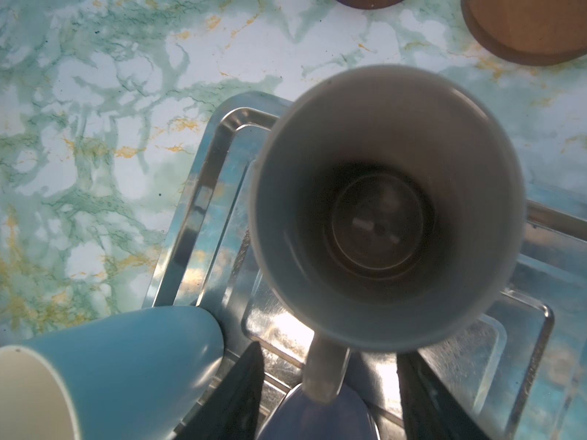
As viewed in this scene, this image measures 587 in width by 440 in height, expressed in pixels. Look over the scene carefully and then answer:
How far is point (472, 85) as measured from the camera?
15.8cm

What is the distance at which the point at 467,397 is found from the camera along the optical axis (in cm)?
15.2

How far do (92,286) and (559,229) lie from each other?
1.283 ft

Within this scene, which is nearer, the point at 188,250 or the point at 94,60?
the point at 188,250

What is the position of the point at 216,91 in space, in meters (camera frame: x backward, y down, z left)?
(-0.233, -0.110, 0.068)

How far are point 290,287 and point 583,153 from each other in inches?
8.10

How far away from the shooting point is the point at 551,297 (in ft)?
0.449

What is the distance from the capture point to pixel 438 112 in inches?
2.86

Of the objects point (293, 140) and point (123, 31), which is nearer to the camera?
point (293, 140)

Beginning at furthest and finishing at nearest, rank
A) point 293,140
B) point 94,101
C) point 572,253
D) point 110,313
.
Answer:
1. point 94,101
2. point 110,313
3. point 572,253
4. point 293,140

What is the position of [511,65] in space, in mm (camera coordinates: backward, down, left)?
(-150, -103, -153)

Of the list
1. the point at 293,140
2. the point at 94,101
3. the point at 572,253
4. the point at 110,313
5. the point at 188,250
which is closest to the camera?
the point at 293,140

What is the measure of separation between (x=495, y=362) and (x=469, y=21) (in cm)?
22.4

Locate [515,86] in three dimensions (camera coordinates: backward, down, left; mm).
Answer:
(-149, -88, -154)

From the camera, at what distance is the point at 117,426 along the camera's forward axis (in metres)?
0.128

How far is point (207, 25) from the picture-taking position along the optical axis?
24.0 centimetres

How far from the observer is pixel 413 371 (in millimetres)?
72

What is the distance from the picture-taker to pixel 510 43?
142 millimetres

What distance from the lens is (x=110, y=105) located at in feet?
0.904

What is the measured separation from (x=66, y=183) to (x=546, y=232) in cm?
42.4

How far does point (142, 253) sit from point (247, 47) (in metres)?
0.202

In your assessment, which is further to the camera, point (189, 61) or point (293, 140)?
point (189, 61)
